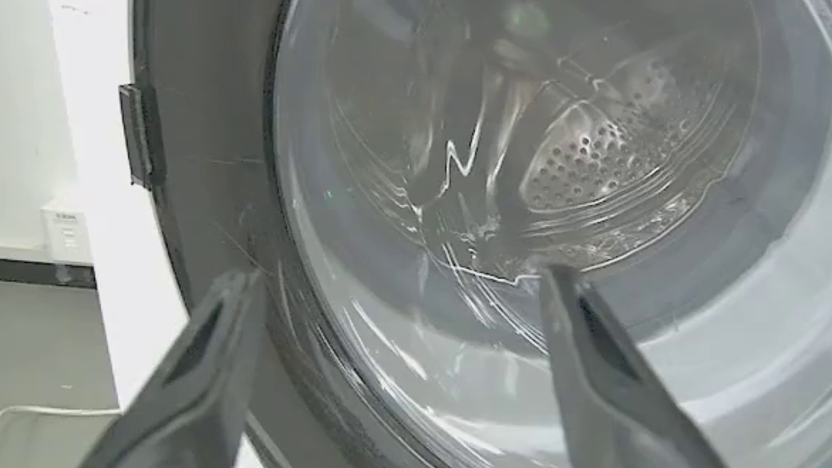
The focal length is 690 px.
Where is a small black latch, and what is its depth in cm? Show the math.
Pixel: (137, 100)
Edges: (135, 84), (148, 188)
Size in pixels = √((148 − 135)² + (188 − 84)²) = 105 px
Real size ≈ 5.9 cm
Distance from the camera = focal length × real size ÷ size in pixels = 690 × 5.9 ÷ 105 = 38.8 cm
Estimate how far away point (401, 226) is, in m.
0.466
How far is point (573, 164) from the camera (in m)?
0.447
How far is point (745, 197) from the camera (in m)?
0.429
